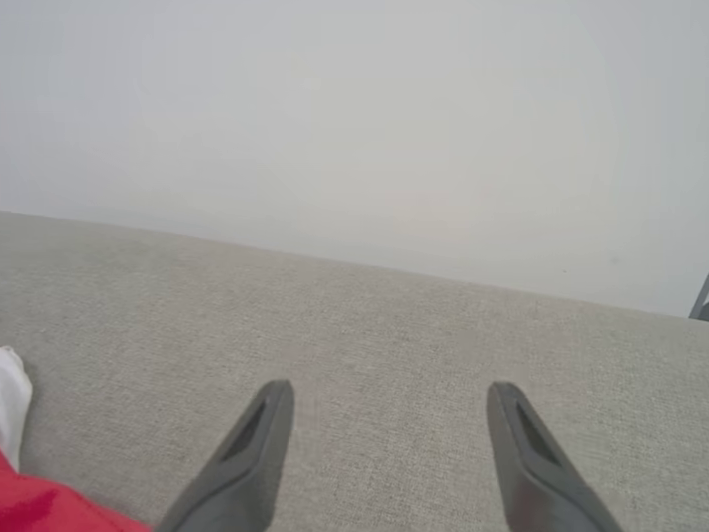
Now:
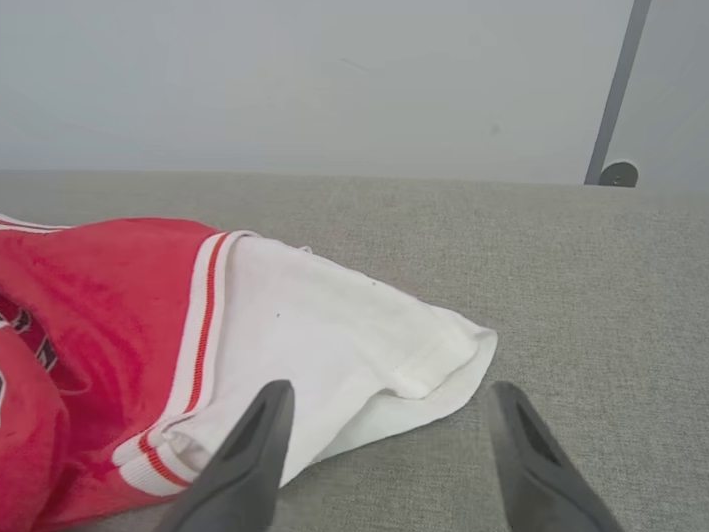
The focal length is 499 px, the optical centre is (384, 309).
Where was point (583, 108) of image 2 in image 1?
[697, 250]
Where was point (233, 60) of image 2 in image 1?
[389, 173]
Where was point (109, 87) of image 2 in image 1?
[278, 180]
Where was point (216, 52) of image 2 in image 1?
[376, 165]
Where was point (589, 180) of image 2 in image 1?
[694, 314]
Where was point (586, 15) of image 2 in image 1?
out of view
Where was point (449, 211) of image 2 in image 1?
[590, 332]
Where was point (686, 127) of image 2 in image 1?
out of view
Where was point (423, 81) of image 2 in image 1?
[552, 210]
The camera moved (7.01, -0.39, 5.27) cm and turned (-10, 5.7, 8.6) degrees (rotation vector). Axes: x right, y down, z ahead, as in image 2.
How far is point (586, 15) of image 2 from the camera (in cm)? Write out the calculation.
In image 1: out of view, so can't triangulate
Estimated depth ≈ 44.4 cm
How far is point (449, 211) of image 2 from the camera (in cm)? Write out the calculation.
In image 1: (590, 332)
Lens distortion: small
Without the rotation = (590, 332) rotated by (10, -5.7, -8.6) degrees = (531, 219)
Parallax in x = 531 - 449 = 82 px
Pixels from centre = 531 - 384 = 147 px
Depth = (focal length * move right - pixels from centre * move ahead) / parallax = (499 * 7.01 - 147 * 5.27) / 82 = (3497.99 - 774.69) / 82 = 2723.3 / 82 = 33.2 cm
